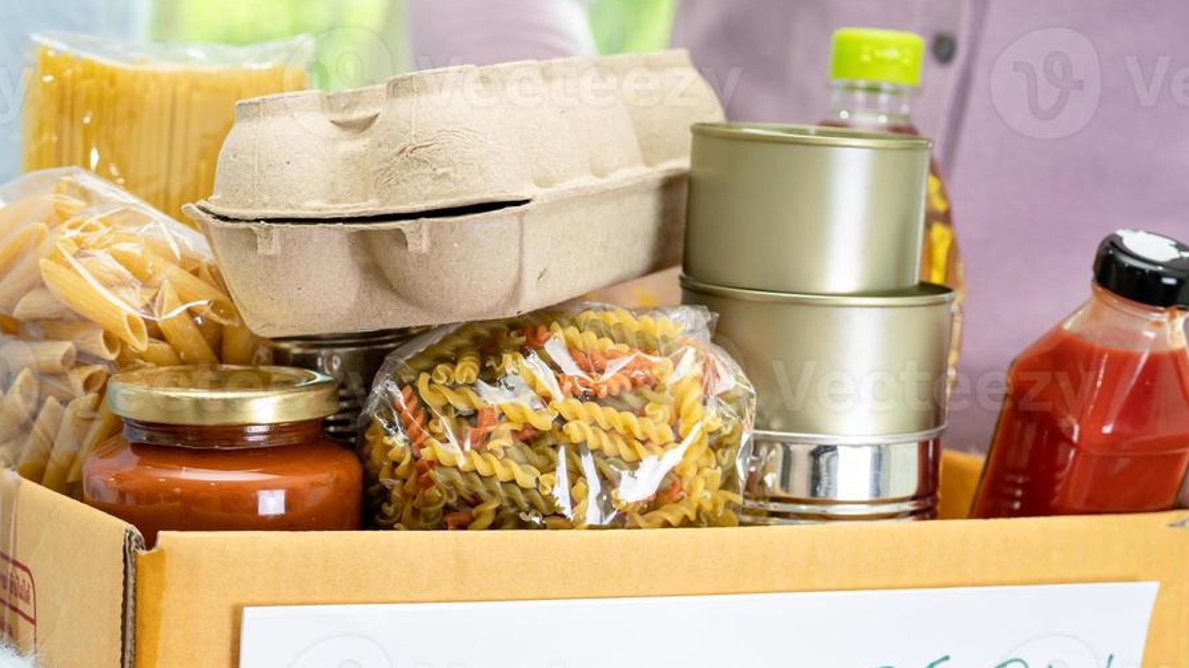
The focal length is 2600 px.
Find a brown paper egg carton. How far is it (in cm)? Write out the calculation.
Location: (454, 190)
Endpoints: (212, 238), (720, 116)
Size in pixels = √((720 − 212)² + (238 − 116)²) = 522 px
Physical size ≈ 15.3 cm
Distance = focal length × physical size ÷ size in pixels = 2600 × 15.3 ÷ 522 = 76.2 cm
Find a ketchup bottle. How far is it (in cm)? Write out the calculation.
Location: (1104, 394)
Endpoints: (1039, 515), (1180, 244)
Size in pixels = √((1180 − 1039)² + (515 − 244)²) = 305 px
Physical size ≈ 9.7 cm
Distance = focal length × physical size ÷ size in pixels = 2600 × 9.7 ÷ 305 = 82.7 cm
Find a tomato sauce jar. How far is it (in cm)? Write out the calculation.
Location: (223, 453)
Endpoints: (100, 447), (360, 462)
Size in pixels = √((360 − 100)² + (462 − 447)²) = 260 px
Physical size ≈ 7.6 cm
Distance = focal length × physical size ÷ size in pixels = 2600 × 7.6 ÷ 260 = 76.0 cm
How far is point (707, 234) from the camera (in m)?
0.83
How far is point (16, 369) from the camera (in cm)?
84.1
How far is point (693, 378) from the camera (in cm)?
77.9
